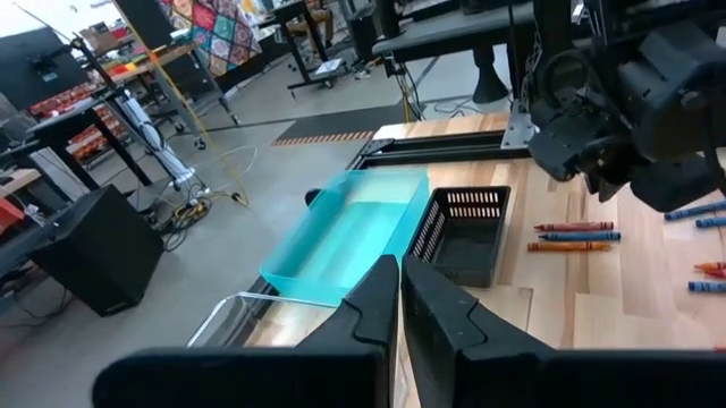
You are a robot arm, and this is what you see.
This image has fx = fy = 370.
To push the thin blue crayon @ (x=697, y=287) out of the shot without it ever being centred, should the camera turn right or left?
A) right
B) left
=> B
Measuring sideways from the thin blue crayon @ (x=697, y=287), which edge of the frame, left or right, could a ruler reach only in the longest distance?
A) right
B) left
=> B
